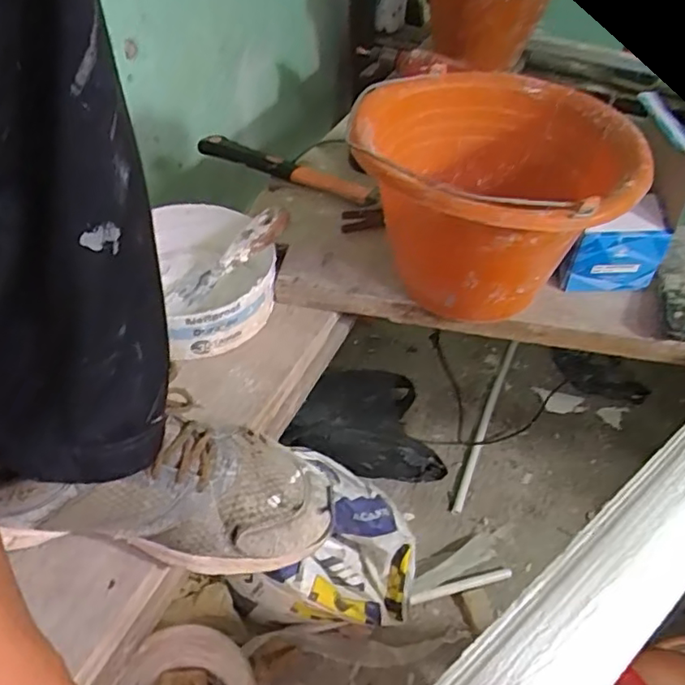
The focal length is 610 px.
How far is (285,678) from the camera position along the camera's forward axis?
3.650 ft

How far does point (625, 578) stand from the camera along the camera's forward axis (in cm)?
39.8

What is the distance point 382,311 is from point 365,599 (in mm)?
627

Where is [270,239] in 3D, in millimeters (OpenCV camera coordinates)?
(-73, -104, 619)

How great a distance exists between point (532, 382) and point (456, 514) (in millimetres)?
502

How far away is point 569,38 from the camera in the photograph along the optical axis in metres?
1.137

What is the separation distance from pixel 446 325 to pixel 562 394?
108.0 centimetres

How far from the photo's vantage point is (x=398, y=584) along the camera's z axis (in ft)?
3.596

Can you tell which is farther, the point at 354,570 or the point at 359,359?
the point at 359,359

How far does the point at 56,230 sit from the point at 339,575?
92.3 cm

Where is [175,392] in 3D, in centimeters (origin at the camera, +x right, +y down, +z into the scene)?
(-12.2, 3.7, 44.7)

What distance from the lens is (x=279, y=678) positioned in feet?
3.651

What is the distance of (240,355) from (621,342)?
1.236ft

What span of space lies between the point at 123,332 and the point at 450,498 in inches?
47.40

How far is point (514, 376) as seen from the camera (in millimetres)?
1689

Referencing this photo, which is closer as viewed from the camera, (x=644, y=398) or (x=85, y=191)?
(x=85, y=191)

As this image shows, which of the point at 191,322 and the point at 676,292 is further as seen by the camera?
the point at 676,292

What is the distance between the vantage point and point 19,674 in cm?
25.2

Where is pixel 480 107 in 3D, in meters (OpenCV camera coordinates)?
(0.141, -0.239, 0.618)

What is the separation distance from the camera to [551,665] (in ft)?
1.177

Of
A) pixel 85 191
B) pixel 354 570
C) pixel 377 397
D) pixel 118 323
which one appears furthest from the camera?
pixel 377 397

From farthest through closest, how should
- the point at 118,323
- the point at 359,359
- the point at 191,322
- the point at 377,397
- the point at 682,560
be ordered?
the point at 359,359
the point at 377,397
the point at 191,322
the point at 682,560
the point at 118,323

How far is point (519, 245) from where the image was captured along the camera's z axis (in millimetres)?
496
